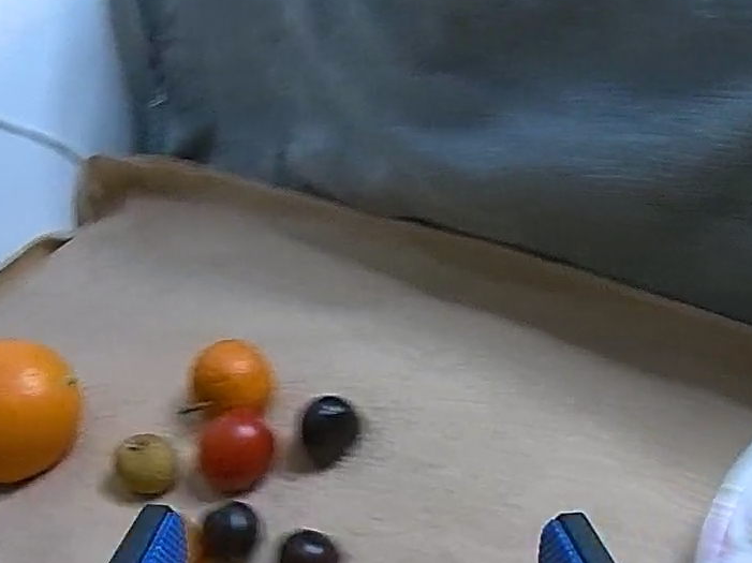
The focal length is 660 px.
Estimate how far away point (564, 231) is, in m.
0.274
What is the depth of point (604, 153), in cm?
23.7
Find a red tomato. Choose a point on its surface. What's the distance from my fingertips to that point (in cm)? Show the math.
Where the fingertips would meet: pixel (361, 536), depth ≈ 12.9 cm
Red tomato: pixel (235, 452), depth ≈ 24.9 cm
Forward = object depth - fingertip depth = 24.9 - 12.9 = 12.0 cm
Right of the fingertips ≈ -4.7 cm
Down from the fingertips ≈ 0.1 cm
Straight-line distance = sqrt(forward^2 + right^2 + down^2) = sqrt(12.0^2 + (-4.7)^2 + 0.1^2) = 12.9 cm
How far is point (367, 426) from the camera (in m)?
0.272
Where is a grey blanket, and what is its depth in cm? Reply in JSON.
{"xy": [730, 93], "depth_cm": 19.7}
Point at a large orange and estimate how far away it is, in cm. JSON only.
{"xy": [9, 403], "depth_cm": 25.3}
